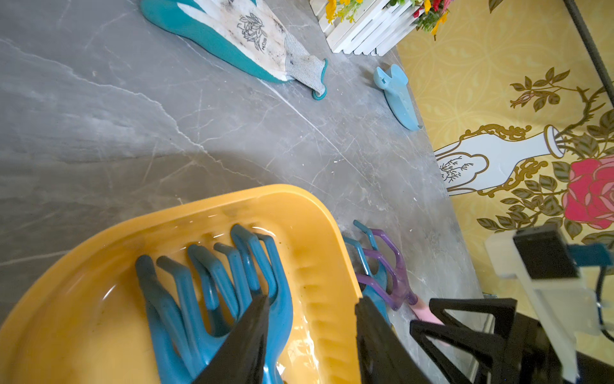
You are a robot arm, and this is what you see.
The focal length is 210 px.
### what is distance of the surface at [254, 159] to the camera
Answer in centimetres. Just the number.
21.6

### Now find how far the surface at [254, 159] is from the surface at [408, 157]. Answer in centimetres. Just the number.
34.6

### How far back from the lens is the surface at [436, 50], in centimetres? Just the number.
57.5

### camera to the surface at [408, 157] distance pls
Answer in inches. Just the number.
17.4

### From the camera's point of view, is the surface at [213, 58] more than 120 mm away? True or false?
true

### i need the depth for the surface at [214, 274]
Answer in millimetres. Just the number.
143

